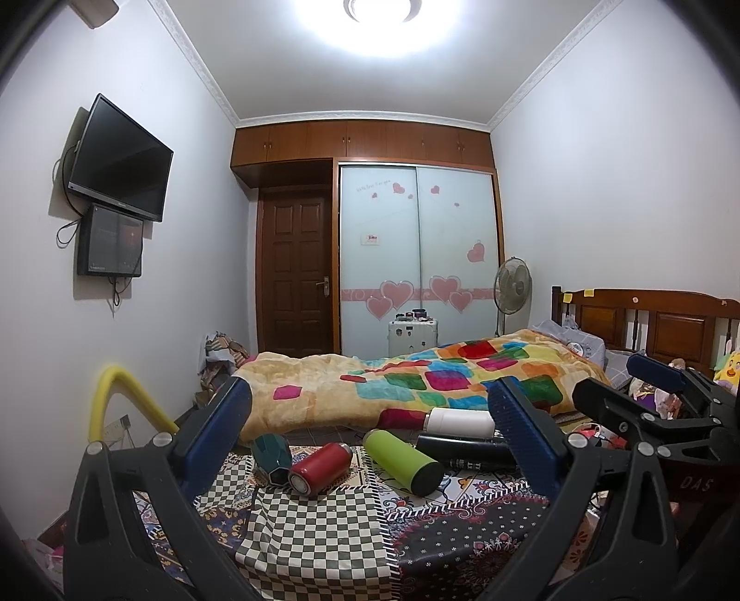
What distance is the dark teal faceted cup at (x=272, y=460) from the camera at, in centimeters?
39.7
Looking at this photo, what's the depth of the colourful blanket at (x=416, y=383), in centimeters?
97.5
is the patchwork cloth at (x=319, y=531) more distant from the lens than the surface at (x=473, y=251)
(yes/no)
No.
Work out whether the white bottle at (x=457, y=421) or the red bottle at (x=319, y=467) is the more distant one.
white bottle
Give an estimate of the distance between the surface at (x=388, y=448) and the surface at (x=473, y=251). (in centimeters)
232.3
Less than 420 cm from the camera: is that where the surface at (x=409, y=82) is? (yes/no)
Yes.
